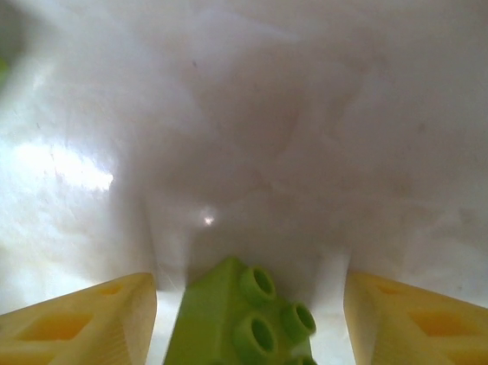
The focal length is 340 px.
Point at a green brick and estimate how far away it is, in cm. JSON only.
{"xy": [233, 321], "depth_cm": 7.1}
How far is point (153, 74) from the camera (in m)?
0.075
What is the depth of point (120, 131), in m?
0.080
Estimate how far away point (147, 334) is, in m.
0.088
